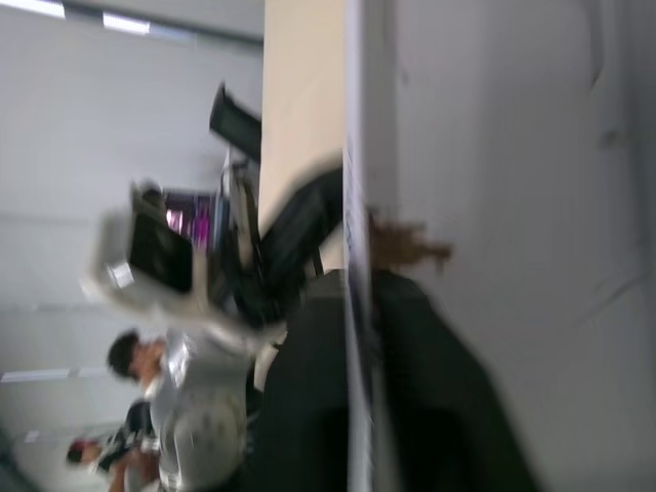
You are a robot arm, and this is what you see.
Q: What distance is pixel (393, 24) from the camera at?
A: Roughly 11.1 cm from the viewpoint.
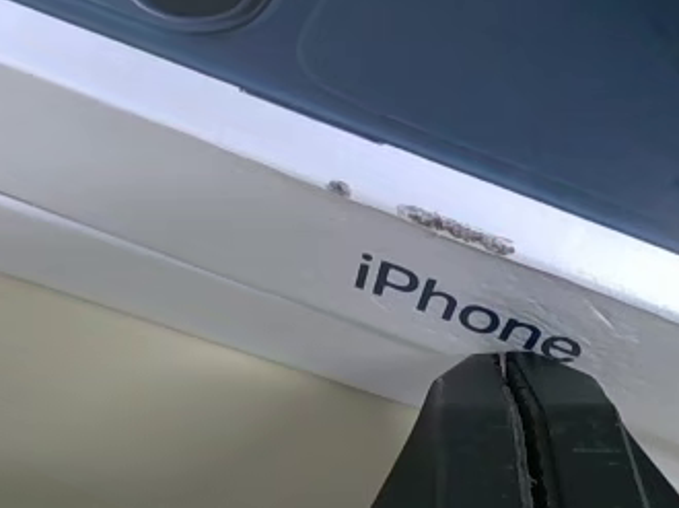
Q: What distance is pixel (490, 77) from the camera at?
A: Roughly 9.7 cm from the viewpoint.
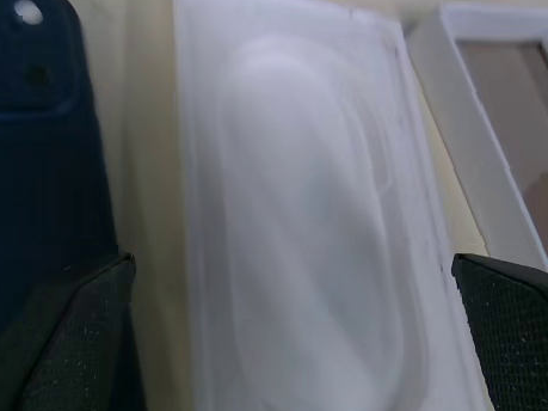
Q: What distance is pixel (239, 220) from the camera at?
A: Roughly 14.4 cm from the viewpoint.
